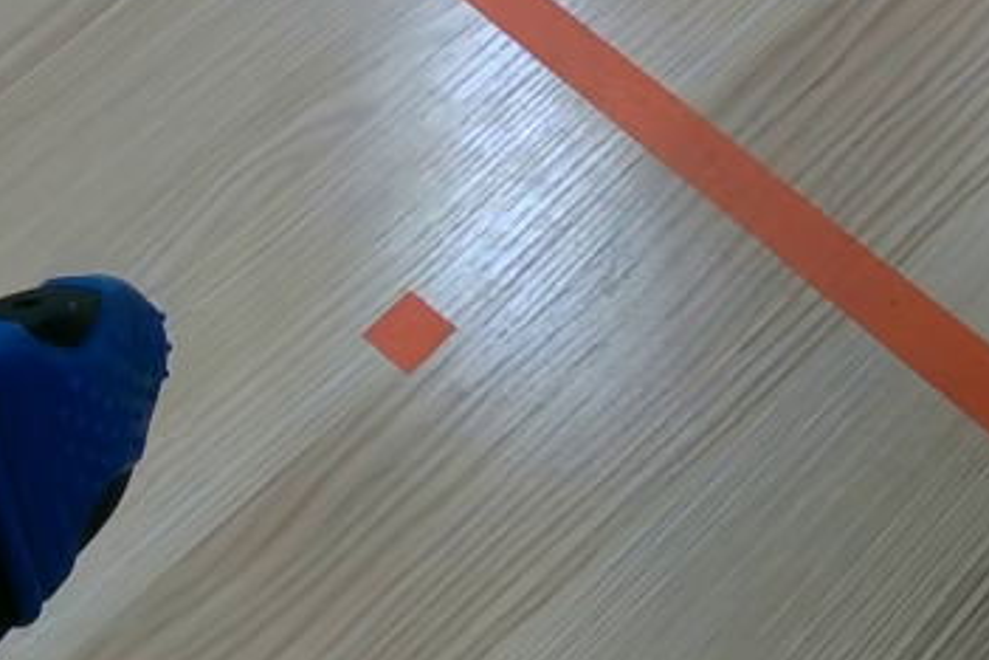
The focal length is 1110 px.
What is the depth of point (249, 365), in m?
0.326
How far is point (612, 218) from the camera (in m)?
0.330
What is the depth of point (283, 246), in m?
0.341
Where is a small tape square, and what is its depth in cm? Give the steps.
Pixel: (409, 331)
Endpoints: (385, 357), (433, 309)
Apparent span = √((433 - 385)² + (357 - 309)²) = 68 px
True span ≈ 2.0 cm
Depth = focal length · true span / apparent span = 1110 · 2.0 / 68 = 32.6 cm
